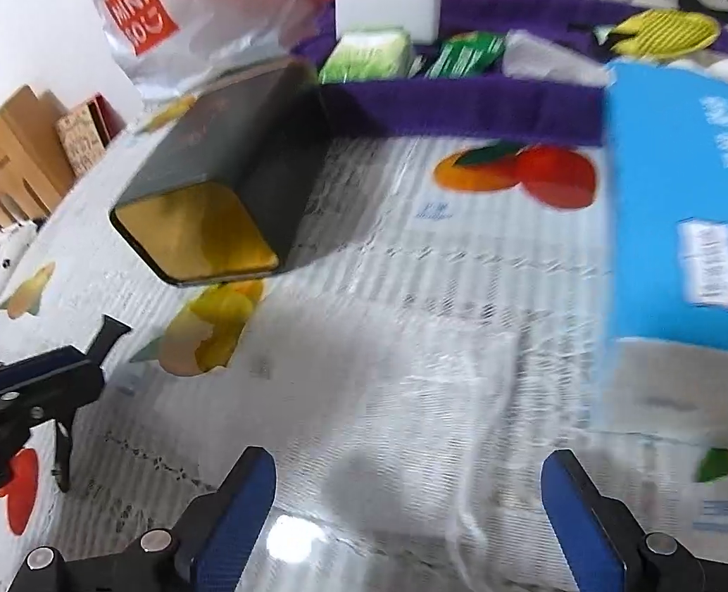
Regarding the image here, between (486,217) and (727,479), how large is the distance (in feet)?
0.486

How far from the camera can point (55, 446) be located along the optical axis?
161mm

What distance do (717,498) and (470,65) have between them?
0.956 ft

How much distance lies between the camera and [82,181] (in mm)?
414

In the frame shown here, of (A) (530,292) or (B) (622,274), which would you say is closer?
(B) (622,274)

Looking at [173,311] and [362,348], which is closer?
[362,348]

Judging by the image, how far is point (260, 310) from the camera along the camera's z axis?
19.5 cm

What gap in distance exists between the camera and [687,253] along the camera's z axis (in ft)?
0.279

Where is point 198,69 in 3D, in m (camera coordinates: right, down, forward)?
(-0.191, -0.258, 0.418)

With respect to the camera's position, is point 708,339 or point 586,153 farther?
point 586,153

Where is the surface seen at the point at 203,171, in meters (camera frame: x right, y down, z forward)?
(-0.066, -0.052, 0.166)

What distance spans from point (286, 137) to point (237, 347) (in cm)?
10.5

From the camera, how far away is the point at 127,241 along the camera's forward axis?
200 millimetres

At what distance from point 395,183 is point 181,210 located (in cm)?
10.9

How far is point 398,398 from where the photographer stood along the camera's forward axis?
14.8cm

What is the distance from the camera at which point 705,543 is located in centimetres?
8.3

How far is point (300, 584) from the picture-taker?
0.380 ft
